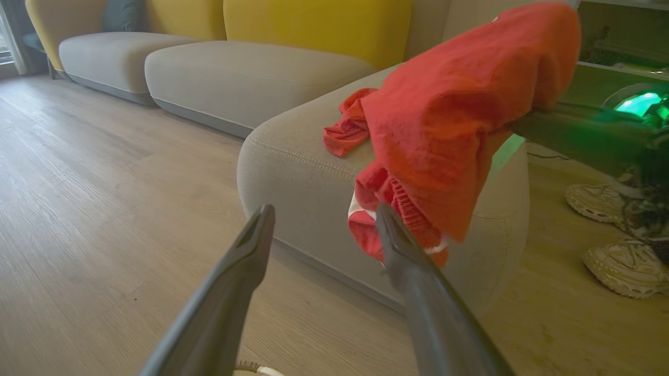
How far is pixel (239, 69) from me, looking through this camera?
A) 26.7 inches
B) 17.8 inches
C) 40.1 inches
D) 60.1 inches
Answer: C
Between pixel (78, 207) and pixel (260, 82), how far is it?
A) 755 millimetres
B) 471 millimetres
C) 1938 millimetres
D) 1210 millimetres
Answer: A
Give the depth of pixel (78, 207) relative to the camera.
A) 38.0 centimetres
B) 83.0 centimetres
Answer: B
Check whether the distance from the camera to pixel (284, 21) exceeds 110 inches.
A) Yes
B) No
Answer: B
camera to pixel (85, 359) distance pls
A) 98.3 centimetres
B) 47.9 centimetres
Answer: B
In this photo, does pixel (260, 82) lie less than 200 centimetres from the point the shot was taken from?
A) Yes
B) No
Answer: A
